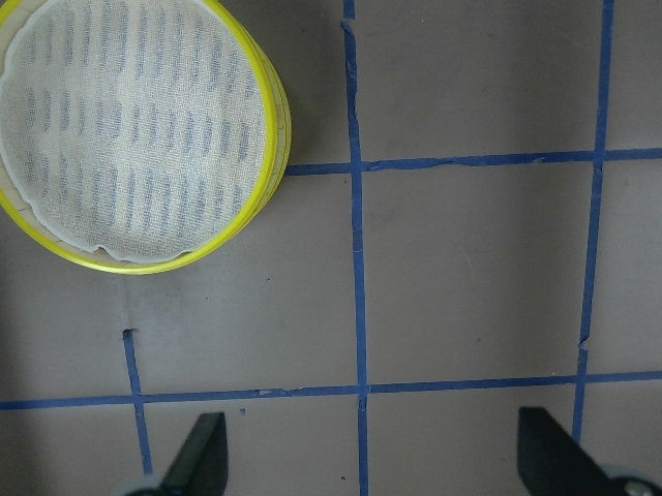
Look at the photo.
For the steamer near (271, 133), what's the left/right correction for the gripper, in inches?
2.3 inches left

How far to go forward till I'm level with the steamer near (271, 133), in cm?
19.2 centimetres

